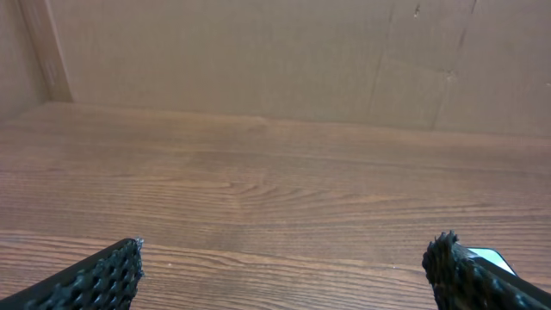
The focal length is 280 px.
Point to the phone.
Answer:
(486, 257)

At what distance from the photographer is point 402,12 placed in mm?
515

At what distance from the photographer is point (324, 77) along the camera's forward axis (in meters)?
0.58

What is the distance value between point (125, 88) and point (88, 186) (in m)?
0.31

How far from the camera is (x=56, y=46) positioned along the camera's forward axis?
0.58 m

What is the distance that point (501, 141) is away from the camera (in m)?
0.58

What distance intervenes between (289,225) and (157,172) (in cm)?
21.8

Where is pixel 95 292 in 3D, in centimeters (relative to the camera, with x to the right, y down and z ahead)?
(-4.4, 3.3, 6.8)

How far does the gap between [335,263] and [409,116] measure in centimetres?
43.6

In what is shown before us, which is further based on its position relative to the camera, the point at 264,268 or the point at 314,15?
the point at 314,15

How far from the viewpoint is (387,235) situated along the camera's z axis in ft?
1.09

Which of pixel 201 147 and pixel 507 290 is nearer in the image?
pixel 507 290

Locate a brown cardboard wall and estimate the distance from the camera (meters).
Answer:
(275, 59), 0.569 meters

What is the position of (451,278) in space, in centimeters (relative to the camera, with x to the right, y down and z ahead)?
(5.0, 3.5, 7.8)

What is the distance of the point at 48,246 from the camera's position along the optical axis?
0.971 ft

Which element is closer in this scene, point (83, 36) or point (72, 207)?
point (72, 207)

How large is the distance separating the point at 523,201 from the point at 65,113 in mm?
850

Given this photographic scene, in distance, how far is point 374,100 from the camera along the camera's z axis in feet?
1.96

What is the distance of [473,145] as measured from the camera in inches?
21.85
